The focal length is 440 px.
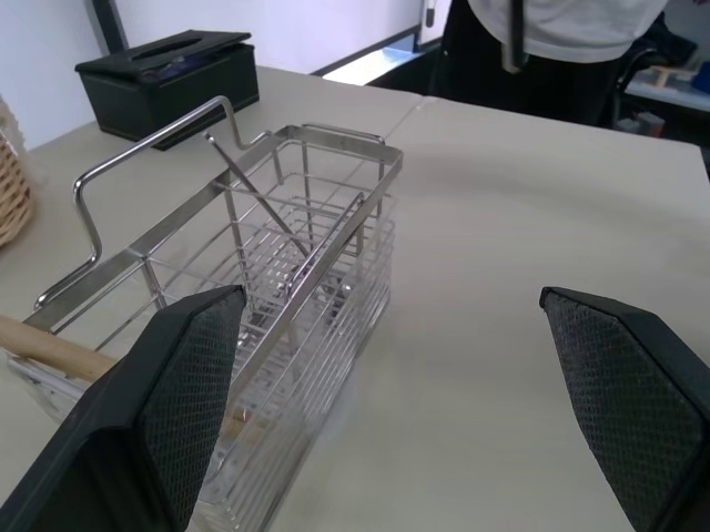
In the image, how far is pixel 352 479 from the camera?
25.0cm

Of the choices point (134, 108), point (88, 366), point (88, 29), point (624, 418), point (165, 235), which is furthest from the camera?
point (88, 29)

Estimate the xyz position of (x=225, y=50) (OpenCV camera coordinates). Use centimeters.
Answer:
(-17.8, -30.0, 60.0)

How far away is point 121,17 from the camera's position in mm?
823

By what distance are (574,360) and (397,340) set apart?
0.238 metres

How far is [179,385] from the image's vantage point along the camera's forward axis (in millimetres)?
67

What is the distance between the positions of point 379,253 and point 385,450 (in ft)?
0.391

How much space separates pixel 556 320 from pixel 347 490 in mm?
193

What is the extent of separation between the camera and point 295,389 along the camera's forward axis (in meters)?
0.215

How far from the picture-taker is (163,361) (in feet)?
0.210

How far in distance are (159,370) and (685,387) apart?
2.91 inches

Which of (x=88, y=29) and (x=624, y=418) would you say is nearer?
(x=624, y=418)

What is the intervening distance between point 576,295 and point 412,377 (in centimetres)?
21.9

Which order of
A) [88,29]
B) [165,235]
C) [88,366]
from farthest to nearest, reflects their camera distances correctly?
[88,29] > [165,235] > [88,366]

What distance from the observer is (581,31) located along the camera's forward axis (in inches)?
30.97

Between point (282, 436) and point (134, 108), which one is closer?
point (282, 436)

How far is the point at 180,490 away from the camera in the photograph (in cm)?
6.7

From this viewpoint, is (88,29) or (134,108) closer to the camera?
(134,108)

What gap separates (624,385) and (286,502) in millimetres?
218

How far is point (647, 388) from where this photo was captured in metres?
0.066

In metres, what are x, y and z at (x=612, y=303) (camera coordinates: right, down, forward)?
(0.049, 0.007, 0.083)

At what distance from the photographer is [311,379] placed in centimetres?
23.2

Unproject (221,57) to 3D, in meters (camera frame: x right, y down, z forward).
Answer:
(-0.180, -0.285, 0.587)
